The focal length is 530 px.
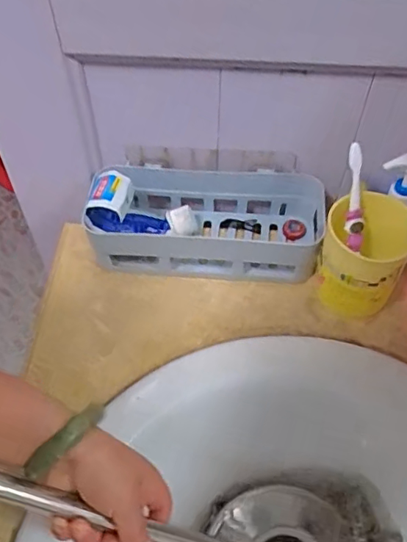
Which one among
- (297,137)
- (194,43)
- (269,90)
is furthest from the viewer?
(297,137)

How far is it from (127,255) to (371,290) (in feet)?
0.86

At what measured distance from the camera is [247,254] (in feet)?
1.82

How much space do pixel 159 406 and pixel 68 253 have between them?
21.4 centimetres

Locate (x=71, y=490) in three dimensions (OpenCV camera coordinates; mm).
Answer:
(-96, 160, 374)

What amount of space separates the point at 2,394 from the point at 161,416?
0.636ft

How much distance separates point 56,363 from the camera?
523mm

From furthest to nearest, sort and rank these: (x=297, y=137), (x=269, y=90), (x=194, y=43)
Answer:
(x=297, y=137) → (x=269, y=90) → (x=194, y=43)

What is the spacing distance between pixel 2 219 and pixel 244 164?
3.925ft

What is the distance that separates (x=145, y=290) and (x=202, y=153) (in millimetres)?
161

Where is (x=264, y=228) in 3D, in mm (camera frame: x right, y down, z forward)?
(73, -49, 644)

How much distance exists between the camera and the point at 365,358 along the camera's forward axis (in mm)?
525

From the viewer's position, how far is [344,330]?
55.2 cm

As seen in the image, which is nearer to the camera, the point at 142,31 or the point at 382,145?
the point at 142,31

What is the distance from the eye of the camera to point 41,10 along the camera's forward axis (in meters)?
0.48

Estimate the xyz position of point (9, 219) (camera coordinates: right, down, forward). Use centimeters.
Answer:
(-57.6, -14.8, 159.5)

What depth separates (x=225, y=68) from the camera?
50.8 cm

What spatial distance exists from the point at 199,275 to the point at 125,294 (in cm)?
8.5

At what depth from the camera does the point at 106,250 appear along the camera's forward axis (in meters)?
0.58

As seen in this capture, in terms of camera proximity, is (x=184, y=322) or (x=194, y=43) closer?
(x=194, y=43)

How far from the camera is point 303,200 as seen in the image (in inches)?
24.37

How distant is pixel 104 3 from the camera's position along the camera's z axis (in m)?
0.47

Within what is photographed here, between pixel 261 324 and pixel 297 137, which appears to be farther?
pixel 297 137
